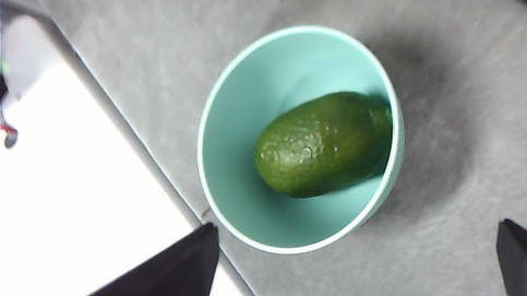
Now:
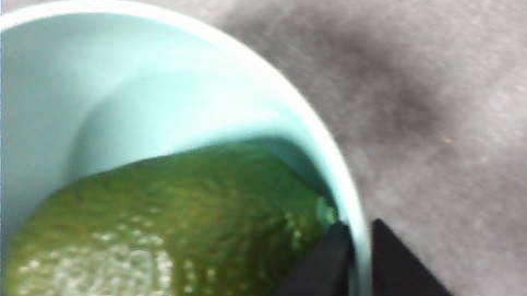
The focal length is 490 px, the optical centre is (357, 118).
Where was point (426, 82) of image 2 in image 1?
[453, 58]
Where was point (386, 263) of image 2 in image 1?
on the gripper
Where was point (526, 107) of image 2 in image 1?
[508, 60]
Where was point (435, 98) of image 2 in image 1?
[459, 65]
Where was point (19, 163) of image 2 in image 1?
[257, 117]
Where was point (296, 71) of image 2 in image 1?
[386, 65]
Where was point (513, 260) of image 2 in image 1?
[511, 143]
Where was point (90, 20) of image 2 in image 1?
[294, 37]
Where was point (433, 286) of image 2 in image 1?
on the gripper
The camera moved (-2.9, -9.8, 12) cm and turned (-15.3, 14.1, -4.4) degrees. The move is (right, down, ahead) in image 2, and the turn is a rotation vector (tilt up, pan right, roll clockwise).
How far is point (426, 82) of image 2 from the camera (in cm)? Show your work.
In image 1: (453, 58)
Lens distortion: small
Corrected for the turn = (453, 58) rotated by (15.3, -14.1, 4.4) degrees = (343, -77)
Shift in y = -77 - 82 = -159 px
Pixels from centre = -77 - 118 = -195 px
Depth = (focal length * move down - pixels from centre * move ahead) / shift = (490 * (-9.8) - (-195) * 12) / (-159) = (-4802 - (-2340)) / (-159) = -2462 / (-159) = 15.5 cm
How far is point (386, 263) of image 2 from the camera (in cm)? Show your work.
In image 1: it moves with the camera, so can't triangulate
Estimated depth ~ 9.7 cm
